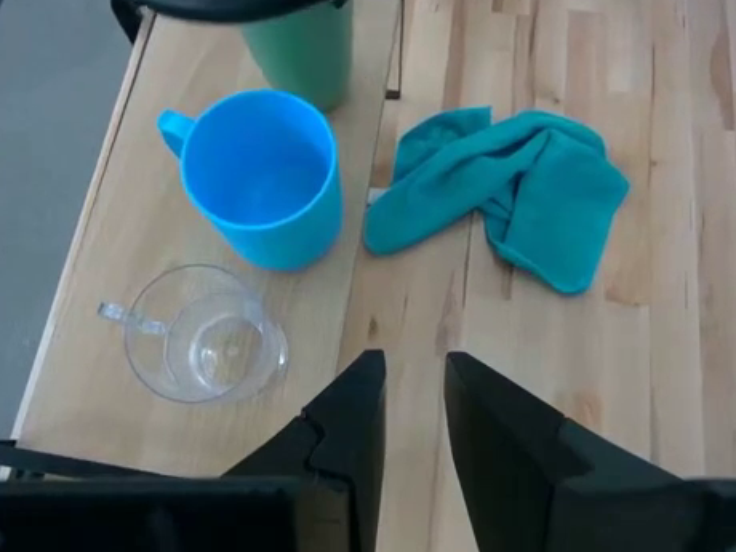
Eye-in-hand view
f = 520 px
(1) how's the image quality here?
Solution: it's a bit soft and low-res, but bright enough to make things out.
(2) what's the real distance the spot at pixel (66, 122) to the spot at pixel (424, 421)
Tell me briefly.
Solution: approx 157.7 cm
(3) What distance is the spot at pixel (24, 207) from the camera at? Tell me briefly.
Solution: Around 149.0 cm.
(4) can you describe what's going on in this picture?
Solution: a black gripper is open over a light wooden surface, seen from above. there's a clear cup with a handle and a couple of coloured cups on the left, and a crumpled teal cloth on the right. a bit of grey shows at the left edge.
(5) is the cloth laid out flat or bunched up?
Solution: it's loosely bunched and folded over itself.
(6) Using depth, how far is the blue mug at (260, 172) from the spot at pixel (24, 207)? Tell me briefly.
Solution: Estimated: 147.3 cm.
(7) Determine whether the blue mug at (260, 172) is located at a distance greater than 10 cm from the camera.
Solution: yes
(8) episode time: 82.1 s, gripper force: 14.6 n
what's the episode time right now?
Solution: 82.1 s
